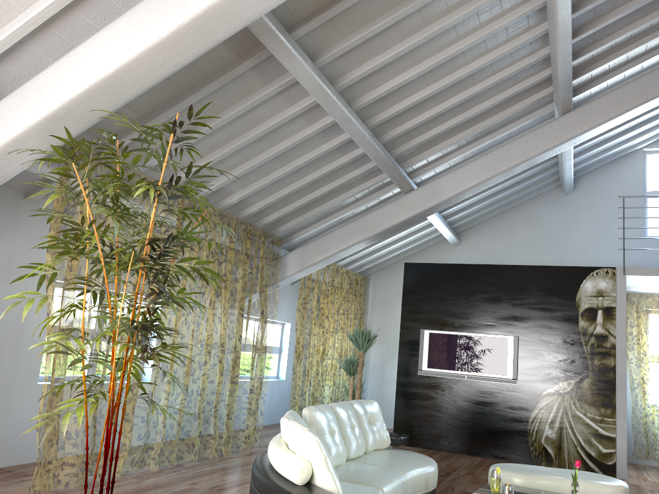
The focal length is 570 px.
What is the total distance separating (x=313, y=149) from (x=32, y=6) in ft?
9.92

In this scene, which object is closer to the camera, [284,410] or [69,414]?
[69,414]

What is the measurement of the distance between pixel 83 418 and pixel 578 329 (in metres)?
6.44

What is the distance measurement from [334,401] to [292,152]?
1084 cm

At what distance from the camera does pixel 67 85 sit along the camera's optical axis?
329 centimetres

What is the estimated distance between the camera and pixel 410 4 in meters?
4.31

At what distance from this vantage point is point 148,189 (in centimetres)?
320

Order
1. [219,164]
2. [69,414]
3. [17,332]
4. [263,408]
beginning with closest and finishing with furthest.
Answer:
[69,414] → [17,332] → [219,164] → [263,408]

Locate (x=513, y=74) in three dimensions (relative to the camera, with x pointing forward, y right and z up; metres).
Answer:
(5.73, 1.85, 1.73)

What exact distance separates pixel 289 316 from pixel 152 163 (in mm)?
4908

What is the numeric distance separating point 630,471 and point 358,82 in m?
6.28

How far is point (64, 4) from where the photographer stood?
331 centimetres

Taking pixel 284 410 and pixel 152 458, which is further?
pixel 284 410

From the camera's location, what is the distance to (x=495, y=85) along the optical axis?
19.5 ft

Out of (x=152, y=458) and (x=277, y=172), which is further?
(x=152, y=458)

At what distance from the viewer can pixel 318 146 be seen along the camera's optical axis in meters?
5.85

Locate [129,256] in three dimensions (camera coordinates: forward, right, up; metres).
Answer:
(3.38, -1.18, -0.06)

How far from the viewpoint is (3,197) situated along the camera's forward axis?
15.5ft

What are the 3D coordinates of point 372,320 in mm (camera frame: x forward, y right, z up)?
(10293, 783, -1317)

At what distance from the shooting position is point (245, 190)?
6.11 meters

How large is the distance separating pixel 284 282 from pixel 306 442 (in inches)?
187

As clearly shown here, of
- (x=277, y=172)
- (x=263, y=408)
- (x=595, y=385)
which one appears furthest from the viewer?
(x=263, y=408)

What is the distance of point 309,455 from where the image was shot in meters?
2.89
